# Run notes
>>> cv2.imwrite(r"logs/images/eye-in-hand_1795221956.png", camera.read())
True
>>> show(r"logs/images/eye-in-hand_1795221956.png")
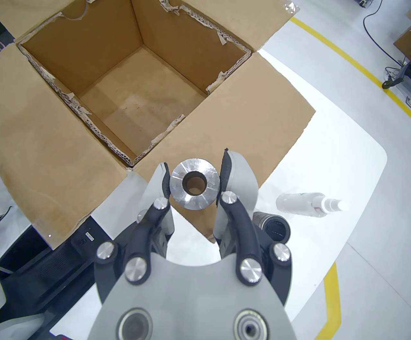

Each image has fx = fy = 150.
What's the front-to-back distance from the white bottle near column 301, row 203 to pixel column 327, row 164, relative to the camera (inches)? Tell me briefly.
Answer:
Pixel column 327, row 164 is 3.7 inches farther back.
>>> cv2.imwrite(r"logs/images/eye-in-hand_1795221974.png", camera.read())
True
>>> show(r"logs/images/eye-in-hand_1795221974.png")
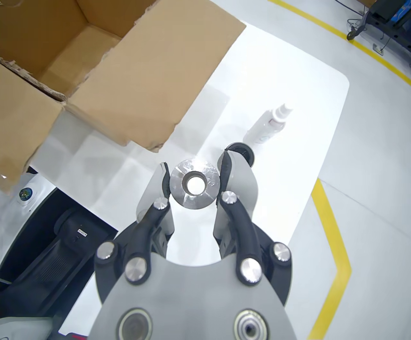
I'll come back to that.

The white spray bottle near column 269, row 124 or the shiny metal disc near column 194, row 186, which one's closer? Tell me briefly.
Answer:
It looks like the shiny metal disc is nearer.
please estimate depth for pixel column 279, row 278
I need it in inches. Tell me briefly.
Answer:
About 2.3 inches from the camera.
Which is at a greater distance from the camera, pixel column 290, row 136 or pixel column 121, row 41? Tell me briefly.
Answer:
Pixel column 290, row 136 is further away.
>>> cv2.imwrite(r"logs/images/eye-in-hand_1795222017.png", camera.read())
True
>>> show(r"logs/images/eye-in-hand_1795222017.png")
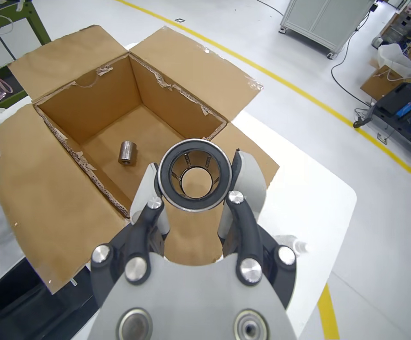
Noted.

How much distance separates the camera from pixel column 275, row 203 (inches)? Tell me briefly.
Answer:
Roughly 15.2 inches.
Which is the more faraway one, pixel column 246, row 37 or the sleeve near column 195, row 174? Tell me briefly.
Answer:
Farther: pixel column 246, row 37
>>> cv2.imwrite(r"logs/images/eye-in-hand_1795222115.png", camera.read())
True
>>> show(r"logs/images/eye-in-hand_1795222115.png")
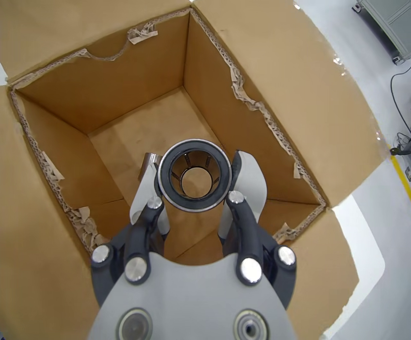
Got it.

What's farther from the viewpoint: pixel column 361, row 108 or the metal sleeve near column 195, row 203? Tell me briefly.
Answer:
Pixel column 361, row 108 is more distant.
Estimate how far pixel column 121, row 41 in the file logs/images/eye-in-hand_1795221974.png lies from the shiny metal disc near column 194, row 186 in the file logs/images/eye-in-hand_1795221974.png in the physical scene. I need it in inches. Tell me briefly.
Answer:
Around 8.1 inches.
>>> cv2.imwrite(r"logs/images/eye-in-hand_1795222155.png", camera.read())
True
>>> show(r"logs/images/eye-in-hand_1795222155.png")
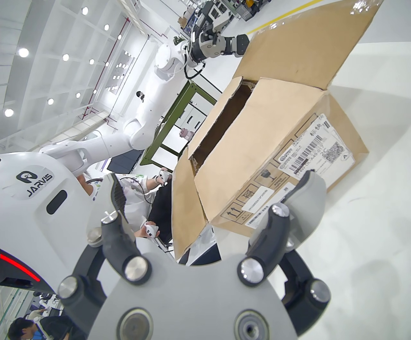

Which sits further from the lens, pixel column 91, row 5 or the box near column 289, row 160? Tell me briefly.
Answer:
pixel column 91, row 5
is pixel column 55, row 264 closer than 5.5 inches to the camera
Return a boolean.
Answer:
False
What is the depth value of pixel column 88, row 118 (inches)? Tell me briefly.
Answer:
It's 222.4 inches away.
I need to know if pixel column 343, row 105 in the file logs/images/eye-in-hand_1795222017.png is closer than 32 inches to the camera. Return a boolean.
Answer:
False
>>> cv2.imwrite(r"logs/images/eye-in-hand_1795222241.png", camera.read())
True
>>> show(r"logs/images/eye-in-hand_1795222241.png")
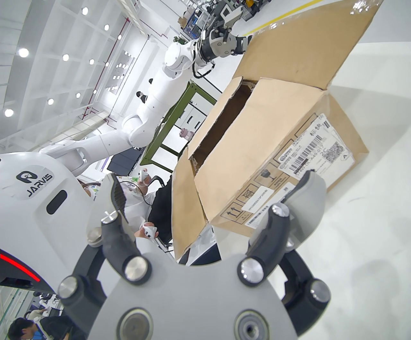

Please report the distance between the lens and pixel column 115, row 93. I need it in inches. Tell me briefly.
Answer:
About 235.1 inches.
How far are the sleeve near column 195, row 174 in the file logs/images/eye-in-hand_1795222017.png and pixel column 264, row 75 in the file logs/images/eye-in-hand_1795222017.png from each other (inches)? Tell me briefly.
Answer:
~73.2 inches
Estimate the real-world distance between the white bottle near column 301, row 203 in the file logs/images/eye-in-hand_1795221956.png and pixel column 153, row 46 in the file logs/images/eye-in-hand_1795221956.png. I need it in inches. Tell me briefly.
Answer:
Around 18.6 inches.
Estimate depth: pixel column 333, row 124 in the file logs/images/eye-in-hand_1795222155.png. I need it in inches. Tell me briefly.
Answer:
I'd say 7.1 inches.
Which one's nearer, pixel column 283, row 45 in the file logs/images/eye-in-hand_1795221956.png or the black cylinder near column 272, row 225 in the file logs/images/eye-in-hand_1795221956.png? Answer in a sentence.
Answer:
That would be the black cylinder near column 272, row 225 in the file logs/images/eye-in-hand_1795221956.png.
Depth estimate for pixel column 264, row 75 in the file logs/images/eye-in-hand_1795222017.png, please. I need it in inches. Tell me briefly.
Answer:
It's about 64.3 inches away.
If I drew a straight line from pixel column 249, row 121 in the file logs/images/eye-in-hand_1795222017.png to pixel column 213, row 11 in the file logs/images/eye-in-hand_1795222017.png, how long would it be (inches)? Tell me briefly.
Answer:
About 116.8 inches, straight-line.
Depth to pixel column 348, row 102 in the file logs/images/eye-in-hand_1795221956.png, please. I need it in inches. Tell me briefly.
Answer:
44.9 inches.
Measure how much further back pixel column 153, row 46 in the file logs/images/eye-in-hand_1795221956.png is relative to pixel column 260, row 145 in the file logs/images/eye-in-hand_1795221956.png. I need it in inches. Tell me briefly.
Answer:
by 7.4 inches
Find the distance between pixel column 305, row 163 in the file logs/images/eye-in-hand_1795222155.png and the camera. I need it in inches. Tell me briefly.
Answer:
It's about 8.0 inches away.
